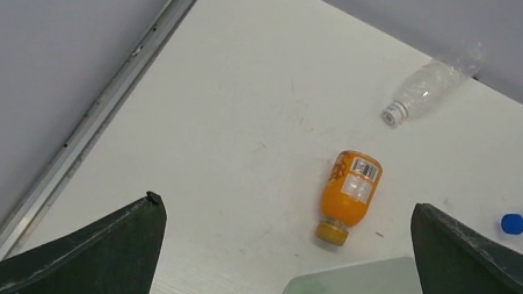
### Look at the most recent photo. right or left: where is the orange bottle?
right

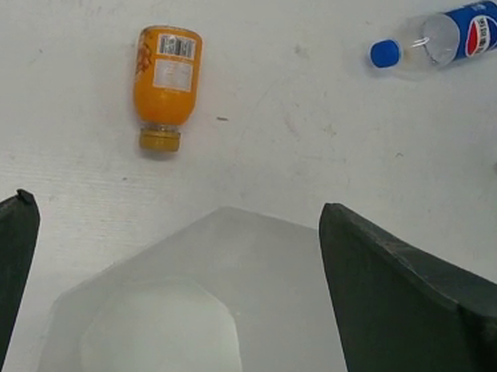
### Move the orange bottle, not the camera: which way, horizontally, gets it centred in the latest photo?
right

